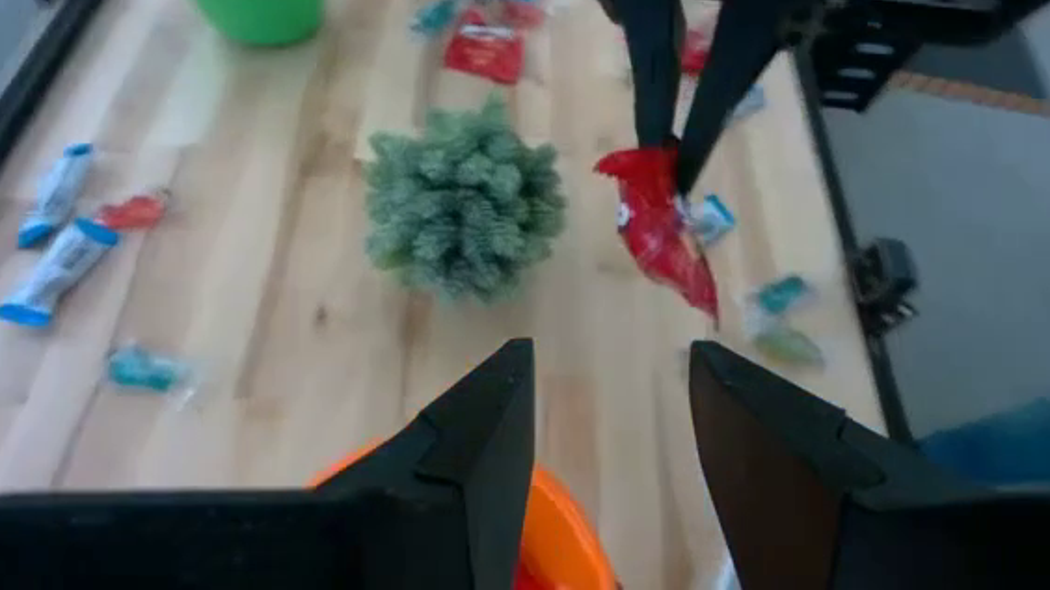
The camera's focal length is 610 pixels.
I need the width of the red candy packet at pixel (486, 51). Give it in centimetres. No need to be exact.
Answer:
8 cm.
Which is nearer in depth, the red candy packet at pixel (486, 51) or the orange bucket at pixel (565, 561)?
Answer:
The orange bucket.
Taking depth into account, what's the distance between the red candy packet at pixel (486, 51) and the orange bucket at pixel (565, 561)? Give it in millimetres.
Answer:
485 mm.
